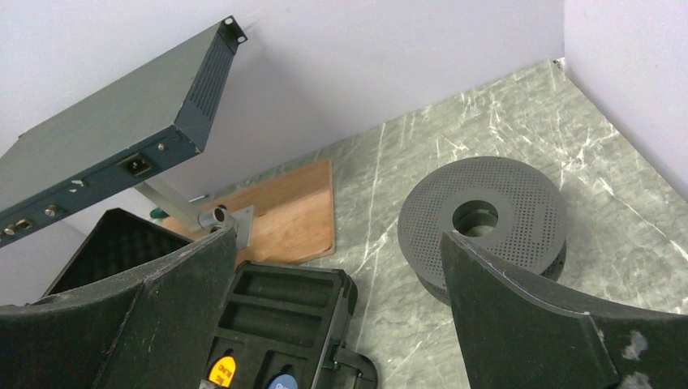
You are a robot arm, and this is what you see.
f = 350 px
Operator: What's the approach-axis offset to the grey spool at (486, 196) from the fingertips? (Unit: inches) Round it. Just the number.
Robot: 8
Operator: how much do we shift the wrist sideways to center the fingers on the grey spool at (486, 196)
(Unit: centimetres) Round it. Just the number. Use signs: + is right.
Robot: 18
